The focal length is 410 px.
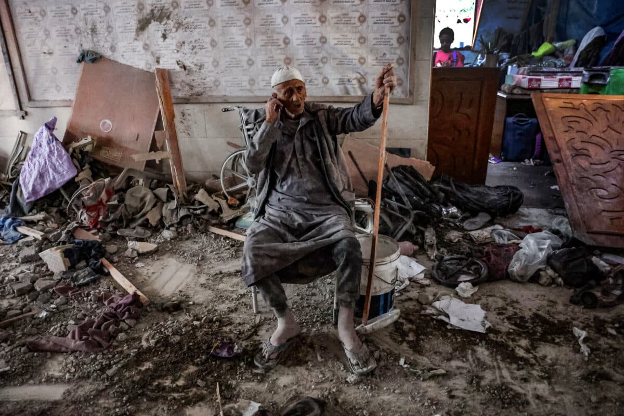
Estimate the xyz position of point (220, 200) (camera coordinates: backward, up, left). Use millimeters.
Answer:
(-4613, 79, 1023)

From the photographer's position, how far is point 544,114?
423cm

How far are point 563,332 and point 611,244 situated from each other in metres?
1.36

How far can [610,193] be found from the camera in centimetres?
371

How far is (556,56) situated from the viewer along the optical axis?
7480 millimetres

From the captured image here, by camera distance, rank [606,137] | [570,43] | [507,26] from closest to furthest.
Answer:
1. [606,137]
2. [570,43]
3. [507,26]

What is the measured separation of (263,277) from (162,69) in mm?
3084

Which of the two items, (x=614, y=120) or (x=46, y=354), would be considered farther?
(x=614, y=120)

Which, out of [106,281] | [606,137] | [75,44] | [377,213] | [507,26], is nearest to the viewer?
[377,213]

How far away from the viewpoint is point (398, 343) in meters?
2.54

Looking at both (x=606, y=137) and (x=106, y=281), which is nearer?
(x=106, y=281)

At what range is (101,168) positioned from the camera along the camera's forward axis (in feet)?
16.3

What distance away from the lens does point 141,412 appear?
208cm

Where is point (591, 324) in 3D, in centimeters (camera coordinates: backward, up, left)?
(-266, -76, -181)

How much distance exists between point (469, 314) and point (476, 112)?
10.2ft

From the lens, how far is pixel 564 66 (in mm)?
6945

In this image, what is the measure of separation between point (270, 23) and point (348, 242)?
3052 millimetres

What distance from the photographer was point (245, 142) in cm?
463

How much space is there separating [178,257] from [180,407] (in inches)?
75.4

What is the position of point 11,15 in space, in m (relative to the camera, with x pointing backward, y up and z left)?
(-4.91, 2.30, 3.59)

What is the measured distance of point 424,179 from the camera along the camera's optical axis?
4.44 metres

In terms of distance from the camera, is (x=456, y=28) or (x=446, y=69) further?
(x=456, y=28)

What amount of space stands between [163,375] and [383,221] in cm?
234
